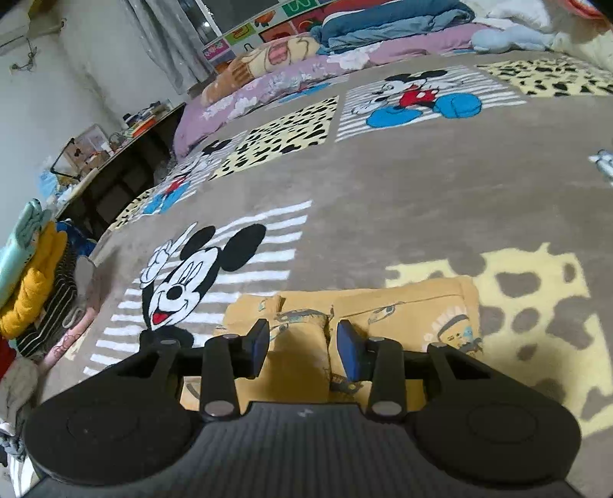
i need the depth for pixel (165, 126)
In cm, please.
161.5 cm.
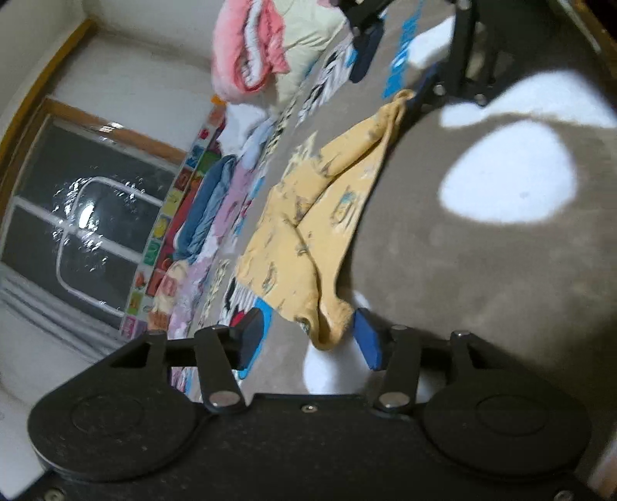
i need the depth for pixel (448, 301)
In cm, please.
10.9 cm.
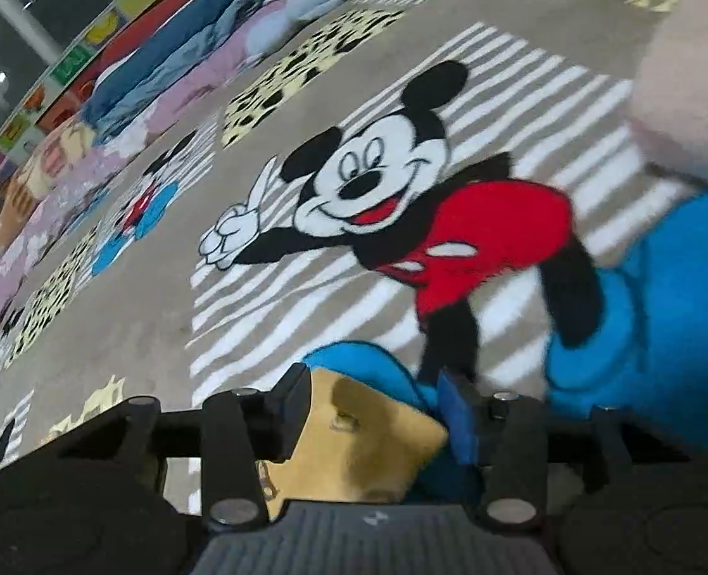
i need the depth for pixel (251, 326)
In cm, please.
26.1 cm.
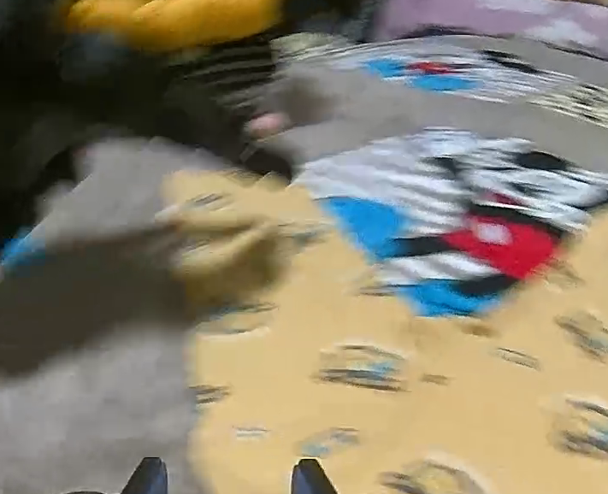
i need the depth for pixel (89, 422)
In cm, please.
24.0 cm.
